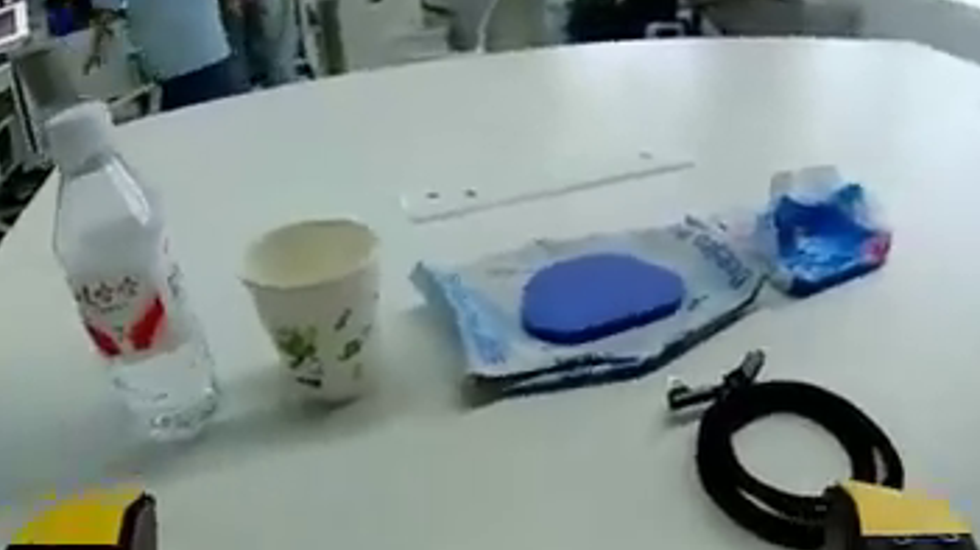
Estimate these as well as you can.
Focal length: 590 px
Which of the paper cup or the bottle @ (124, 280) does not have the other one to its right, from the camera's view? the paper cup
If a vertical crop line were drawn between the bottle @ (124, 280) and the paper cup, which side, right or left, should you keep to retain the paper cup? right
